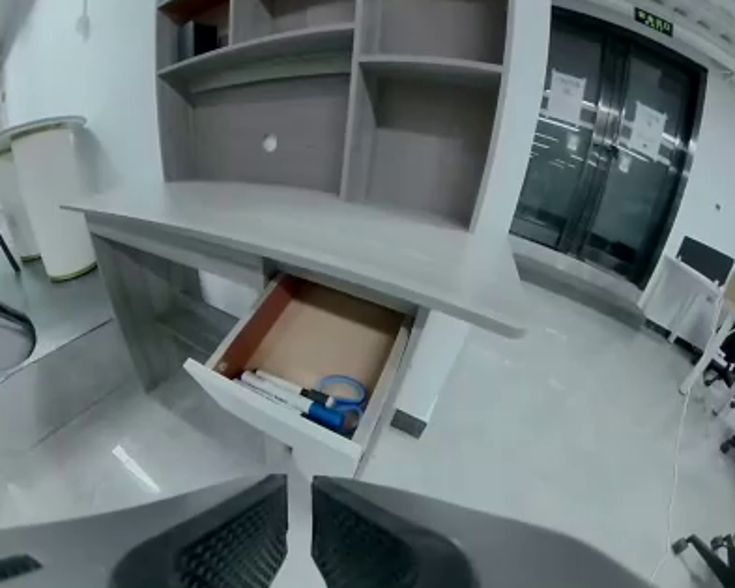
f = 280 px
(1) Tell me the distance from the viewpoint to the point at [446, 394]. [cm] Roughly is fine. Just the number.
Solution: 115
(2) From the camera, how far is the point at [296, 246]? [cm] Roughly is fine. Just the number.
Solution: 29
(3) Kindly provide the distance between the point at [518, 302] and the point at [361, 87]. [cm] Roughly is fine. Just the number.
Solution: 47
